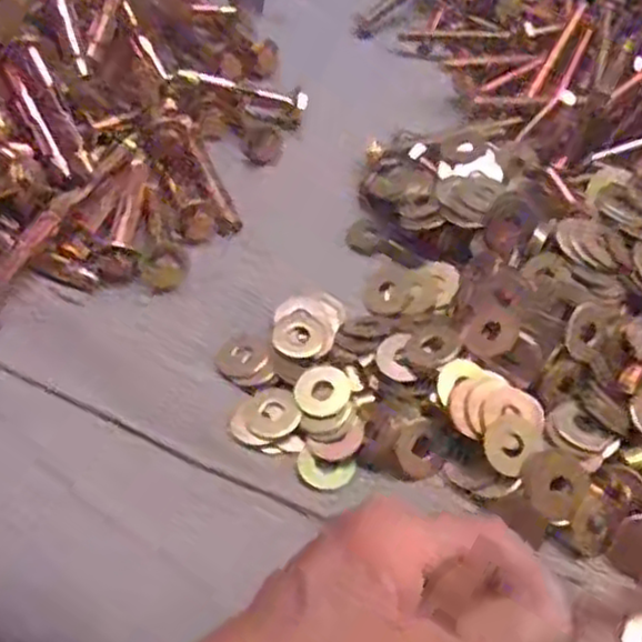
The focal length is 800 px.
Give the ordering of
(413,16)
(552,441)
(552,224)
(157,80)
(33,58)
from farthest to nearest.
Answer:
(413,16)
(157,80)
(33,58)
(552,224)
(552,441)

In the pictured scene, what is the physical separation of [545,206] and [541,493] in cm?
11.6

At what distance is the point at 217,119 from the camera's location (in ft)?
1.255

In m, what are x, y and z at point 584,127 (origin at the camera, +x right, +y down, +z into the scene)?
(0.115, -0.085, 0.346)

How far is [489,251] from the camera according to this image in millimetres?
315

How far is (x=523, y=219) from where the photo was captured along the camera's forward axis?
316mm

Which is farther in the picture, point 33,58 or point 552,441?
point 33,58

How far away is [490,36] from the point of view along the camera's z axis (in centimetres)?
40.6

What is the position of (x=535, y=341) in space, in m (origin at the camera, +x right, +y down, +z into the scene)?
(0.078, 0.007, 0.287)

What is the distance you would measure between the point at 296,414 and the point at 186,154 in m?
0.139

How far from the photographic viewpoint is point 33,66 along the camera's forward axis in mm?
344

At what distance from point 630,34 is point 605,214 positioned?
0.114 m

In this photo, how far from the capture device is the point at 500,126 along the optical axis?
0.368 metres

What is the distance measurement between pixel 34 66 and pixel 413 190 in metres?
0.170

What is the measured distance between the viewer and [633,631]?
0.251 meters

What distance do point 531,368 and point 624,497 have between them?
5.4 cm

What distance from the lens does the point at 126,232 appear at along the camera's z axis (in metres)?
0.339

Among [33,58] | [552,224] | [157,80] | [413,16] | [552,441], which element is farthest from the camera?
[413,16]

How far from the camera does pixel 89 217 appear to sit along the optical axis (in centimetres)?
34.5

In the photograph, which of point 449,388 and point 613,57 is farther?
point 613,57

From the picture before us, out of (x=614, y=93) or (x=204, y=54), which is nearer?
(x=614, y=93)

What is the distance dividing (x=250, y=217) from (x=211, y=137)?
0.046 m

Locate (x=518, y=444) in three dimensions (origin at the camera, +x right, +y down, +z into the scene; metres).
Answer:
(0.068, 0.043, 0.273)
